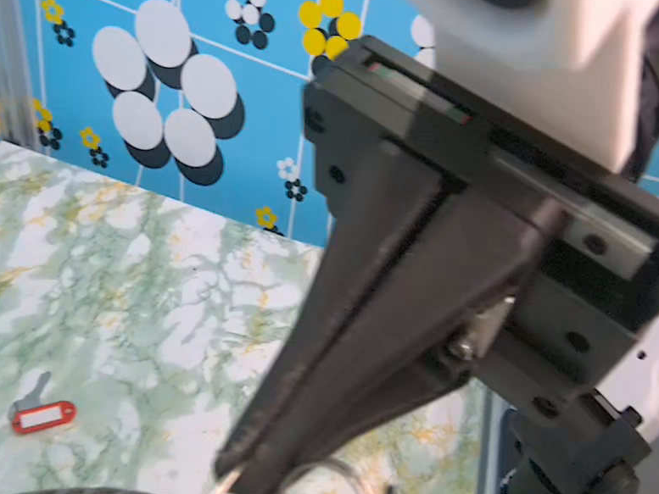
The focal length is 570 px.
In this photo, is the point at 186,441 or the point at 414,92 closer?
the point at 414,92

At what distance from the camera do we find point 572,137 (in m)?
0.133

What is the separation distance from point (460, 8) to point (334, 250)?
0.184 feet

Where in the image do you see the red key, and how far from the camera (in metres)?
(43, 414), 0.480 metres

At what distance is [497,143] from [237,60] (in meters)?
0.624

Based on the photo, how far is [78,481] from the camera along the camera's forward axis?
44.3 centimetres

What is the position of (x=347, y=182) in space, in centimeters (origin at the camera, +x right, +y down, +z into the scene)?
(0.6, -1.8, 17.0)

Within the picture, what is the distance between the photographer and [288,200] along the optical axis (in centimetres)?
79.1

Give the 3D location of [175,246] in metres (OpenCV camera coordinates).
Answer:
(-0.184, -0.002, 0.690)

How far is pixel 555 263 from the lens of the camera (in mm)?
140

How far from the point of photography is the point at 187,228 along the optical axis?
721 mm

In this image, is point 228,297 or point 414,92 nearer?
point 414,92

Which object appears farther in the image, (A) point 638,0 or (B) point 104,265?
(B) point 104,265

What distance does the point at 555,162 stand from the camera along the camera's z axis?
134 mm

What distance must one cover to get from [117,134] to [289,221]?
27.5 cm

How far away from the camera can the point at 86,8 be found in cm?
73.7

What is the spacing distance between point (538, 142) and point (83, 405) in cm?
47.4

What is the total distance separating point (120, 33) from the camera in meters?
0.740
